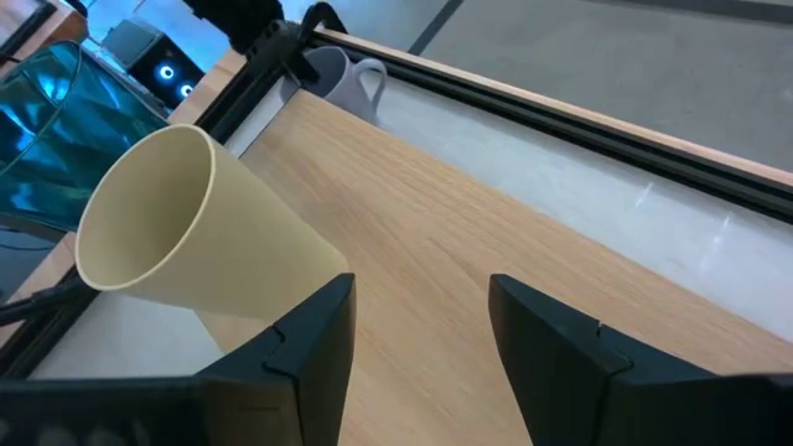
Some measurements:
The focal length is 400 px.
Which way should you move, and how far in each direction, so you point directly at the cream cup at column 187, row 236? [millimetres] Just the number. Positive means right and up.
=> -86, +0
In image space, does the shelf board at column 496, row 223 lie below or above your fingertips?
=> above
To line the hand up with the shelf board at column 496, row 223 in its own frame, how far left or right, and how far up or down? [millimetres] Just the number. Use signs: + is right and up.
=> +50, -30
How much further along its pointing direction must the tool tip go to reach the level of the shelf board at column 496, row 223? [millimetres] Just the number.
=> 131
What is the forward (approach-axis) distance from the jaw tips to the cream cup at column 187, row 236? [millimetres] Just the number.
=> 39
